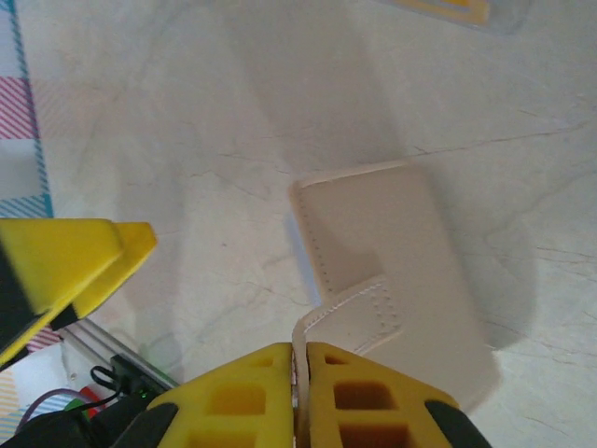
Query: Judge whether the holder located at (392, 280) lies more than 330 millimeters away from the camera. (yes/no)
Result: No
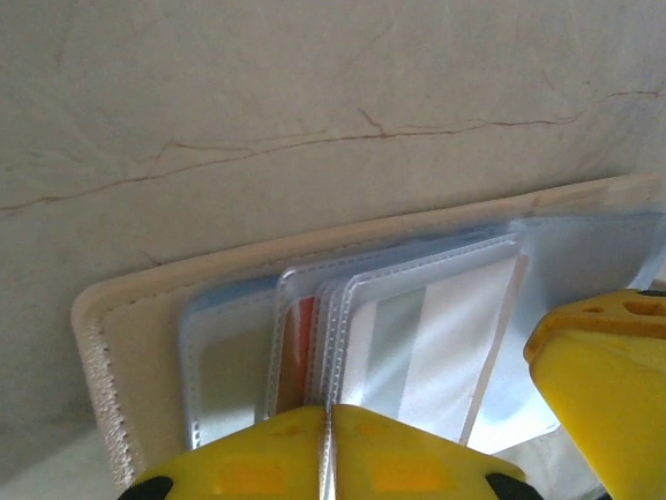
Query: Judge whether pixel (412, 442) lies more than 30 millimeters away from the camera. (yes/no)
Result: Yes
